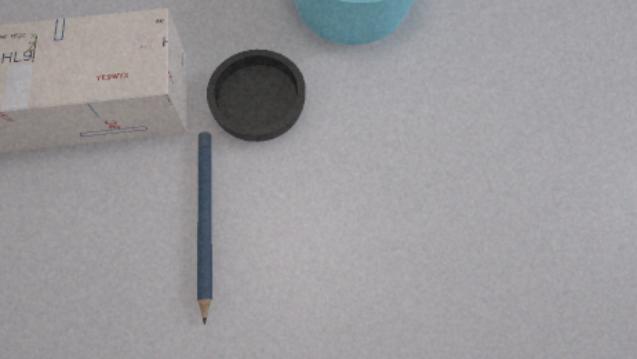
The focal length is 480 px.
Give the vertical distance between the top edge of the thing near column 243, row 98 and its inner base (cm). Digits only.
0.9
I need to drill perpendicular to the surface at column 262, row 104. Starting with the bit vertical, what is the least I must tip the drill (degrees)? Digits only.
0
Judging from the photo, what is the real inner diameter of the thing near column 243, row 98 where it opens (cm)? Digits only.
4.7
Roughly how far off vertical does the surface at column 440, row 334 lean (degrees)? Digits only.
90
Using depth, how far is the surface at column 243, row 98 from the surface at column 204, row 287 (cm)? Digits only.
10.6
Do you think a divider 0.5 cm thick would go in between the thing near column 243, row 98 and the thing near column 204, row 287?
Yes.
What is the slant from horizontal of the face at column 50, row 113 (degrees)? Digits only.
89
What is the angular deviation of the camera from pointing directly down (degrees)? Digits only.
21
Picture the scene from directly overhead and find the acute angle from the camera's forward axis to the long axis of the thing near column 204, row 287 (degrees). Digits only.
9
